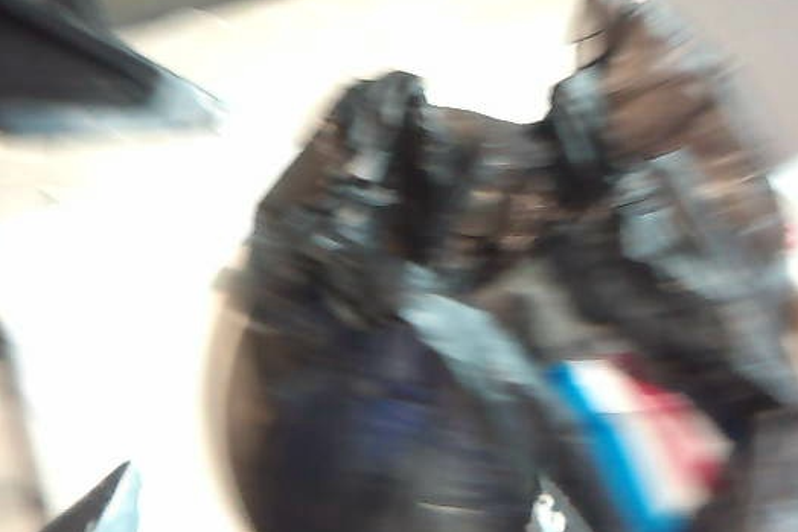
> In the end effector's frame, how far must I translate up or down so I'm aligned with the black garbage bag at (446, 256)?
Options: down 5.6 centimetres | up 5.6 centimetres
down 5.6 centimetres
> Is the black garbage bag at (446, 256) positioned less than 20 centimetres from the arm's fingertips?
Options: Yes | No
Yes
